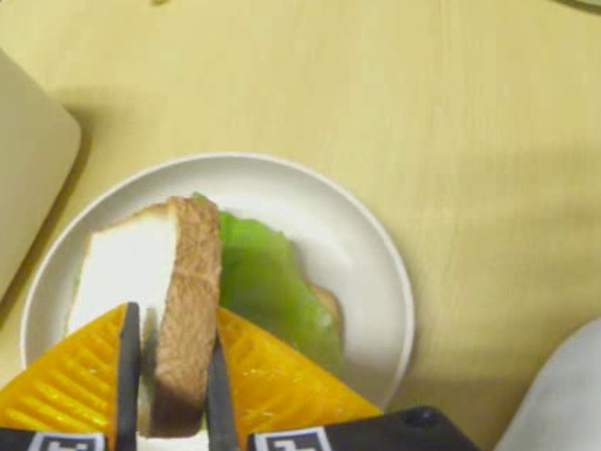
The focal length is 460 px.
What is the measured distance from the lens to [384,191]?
26.0 centimetres

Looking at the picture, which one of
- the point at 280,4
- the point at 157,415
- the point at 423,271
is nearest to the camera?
the point at 157,415

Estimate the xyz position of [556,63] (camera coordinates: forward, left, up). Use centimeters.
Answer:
(26.3, -18.6, 10.9)

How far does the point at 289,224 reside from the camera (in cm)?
24.8

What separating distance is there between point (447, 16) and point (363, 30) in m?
0.067

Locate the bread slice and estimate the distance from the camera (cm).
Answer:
(180, 299), 12.1 cm

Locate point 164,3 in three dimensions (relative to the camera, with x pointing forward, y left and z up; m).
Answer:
(0.367, 0.119, 0.237)

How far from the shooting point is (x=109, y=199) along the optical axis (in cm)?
25.0

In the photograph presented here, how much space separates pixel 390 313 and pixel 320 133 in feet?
0.446

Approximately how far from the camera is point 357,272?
0.232m

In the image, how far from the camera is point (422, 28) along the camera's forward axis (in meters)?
0.297

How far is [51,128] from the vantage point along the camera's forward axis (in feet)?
0.868

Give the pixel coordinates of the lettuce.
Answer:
[272, 280]

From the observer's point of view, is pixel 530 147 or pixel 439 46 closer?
pixel 530 147

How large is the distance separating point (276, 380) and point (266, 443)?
3.2cm

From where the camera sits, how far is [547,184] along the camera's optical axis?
0.238 meters

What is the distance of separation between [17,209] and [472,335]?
0.919 feet

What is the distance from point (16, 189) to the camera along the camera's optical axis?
9.73 inches

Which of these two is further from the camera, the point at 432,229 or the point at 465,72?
the point at 465,72

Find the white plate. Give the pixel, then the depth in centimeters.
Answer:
(349, 207), 23.6 centimeters
